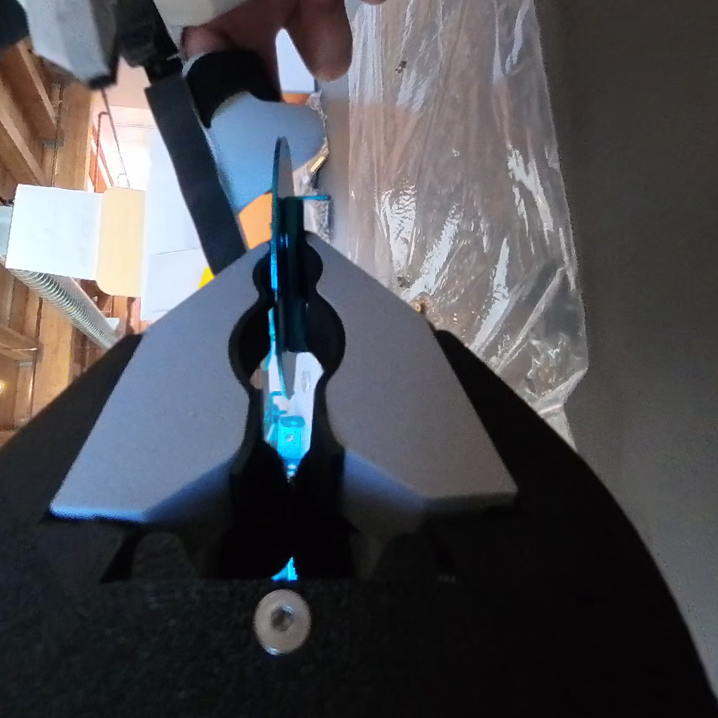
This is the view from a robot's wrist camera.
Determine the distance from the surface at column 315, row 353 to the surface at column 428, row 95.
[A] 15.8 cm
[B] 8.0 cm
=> A
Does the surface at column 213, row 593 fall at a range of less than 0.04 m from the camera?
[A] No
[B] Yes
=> A
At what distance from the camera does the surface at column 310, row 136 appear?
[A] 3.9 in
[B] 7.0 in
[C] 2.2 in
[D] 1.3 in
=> B
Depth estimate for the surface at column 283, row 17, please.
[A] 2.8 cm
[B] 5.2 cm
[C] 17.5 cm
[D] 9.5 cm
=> C
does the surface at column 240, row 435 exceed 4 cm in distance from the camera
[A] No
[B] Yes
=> B
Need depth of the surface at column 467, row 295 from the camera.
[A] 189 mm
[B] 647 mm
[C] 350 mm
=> A
